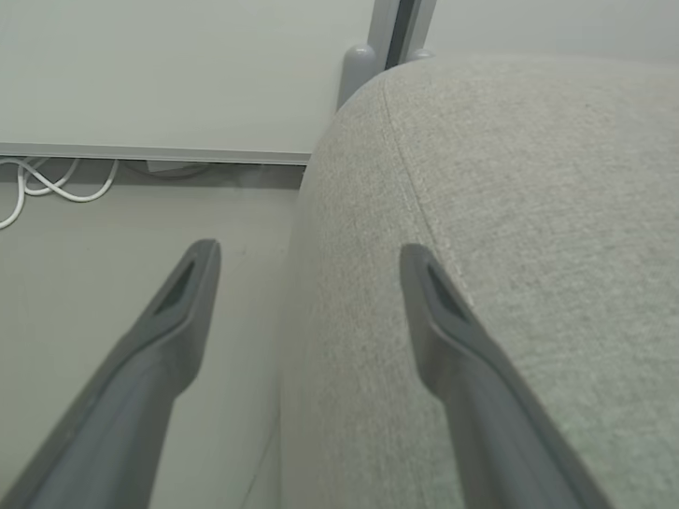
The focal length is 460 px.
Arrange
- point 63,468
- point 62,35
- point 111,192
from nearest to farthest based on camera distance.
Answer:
1. point 63,468
2. point 62,35
3. point 111,192

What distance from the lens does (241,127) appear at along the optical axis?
23.89 inches

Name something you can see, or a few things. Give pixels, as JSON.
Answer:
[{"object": "white cable", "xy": [40, 184]}]

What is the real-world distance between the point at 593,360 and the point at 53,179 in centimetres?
72.7

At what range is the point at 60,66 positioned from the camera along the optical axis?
513 mm

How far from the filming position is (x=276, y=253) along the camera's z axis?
2.005ft

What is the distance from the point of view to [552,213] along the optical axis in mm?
159

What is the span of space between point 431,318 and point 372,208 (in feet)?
0.399

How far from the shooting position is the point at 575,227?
153 millimetres

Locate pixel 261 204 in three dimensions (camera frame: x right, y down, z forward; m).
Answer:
(-0.119, -0.076, 0.679)

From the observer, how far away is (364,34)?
1.776ft

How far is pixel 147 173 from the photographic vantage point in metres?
0.690

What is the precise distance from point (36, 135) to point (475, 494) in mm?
683

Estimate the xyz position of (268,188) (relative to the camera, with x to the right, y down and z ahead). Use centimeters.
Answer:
(-11.2, -10.4, 70.7)

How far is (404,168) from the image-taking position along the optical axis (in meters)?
0.202

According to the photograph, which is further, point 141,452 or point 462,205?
point 462,205

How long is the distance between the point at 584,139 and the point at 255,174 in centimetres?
59.2

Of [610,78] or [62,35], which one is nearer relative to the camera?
[610,78]
